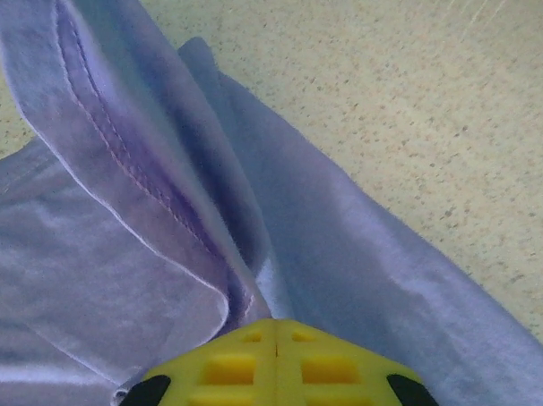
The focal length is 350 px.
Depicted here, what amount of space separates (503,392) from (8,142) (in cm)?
31.2

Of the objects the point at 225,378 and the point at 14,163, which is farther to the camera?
the point at 14,163

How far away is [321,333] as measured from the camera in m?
0.080

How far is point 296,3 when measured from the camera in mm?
327

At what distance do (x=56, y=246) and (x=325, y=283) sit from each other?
0.472 ft

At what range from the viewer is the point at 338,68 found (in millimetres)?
289

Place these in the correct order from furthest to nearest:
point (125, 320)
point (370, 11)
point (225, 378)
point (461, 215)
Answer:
1. point (370, 11)
2. point (461, 215)
3. point (125, 320)
4. point (225, 378)

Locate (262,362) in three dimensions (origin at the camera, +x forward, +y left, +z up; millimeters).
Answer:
(68, 2, -31)

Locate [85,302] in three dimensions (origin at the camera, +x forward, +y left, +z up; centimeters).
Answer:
(17.1, 9.2, -4.9)

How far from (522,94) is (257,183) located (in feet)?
0.845

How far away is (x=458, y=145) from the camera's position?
0.263 m

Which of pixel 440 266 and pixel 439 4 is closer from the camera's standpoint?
pixel 440 266

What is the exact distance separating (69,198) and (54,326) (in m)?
0.071

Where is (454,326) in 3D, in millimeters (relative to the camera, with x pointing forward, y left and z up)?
(184, -97, -66)

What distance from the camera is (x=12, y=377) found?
15.3 centimetres

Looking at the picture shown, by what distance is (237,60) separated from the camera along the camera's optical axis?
0.914ft

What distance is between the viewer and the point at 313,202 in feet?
0.690

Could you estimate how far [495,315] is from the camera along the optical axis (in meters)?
0.185

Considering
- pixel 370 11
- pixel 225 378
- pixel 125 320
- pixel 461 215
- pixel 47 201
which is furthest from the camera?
pixel 370 11

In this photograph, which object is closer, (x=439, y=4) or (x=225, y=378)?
(x=225, y=378)

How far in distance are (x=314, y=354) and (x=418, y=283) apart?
0.467 ft

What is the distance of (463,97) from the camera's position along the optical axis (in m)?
0.291

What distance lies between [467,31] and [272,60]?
0.204 m
